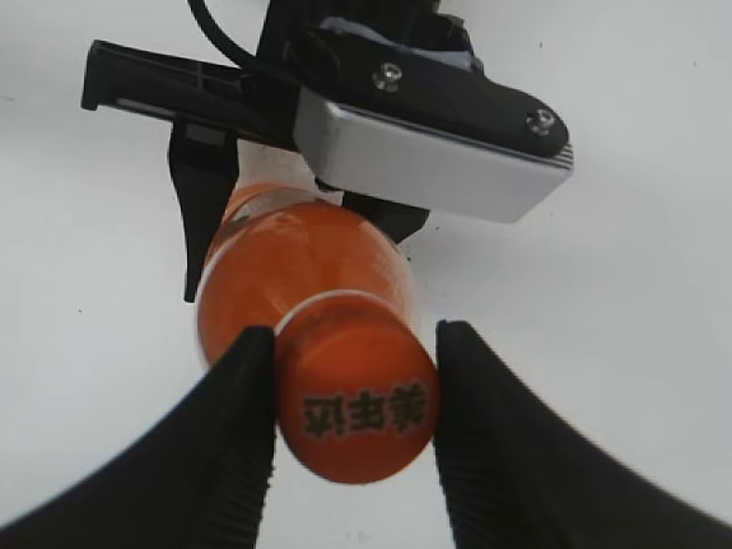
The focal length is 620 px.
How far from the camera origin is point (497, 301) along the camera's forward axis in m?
0.43

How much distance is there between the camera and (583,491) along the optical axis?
7.0 cm

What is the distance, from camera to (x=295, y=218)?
0.676 feet

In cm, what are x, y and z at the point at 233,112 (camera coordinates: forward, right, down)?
(24.8, -5.3, -6.5)

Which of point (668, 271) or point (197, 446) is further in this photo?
point (668, 271)

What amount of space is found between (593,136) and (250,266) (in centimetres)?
30.5

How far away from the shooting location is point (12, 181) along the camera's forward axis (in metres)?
0.34

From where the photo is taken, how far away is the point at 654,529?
0.203ft

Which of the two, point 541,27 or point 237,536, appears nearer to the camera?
point 237,536

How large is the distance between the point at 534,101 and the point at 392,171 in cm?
5.3

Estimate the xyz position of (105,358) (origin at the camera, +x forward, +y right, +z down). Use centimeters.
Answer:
(36.9, -15.2, 4.9)

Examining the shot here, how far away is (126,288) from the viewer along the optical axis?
363 mm

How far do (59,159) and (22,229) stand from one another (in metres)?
0.04

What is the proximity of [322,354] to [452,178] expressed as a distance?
0.09 m

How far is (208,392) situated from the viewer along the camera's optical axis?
0.09 meters

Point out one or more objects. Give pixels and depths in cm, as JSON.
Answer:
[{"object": "cap", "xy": [354, 410], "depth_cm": 12.0}]

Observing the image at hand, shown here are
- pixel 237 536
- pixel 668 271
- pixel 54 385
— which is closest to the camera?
pixel 237 536

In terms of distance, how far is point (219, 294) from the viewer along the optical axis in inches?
7.58
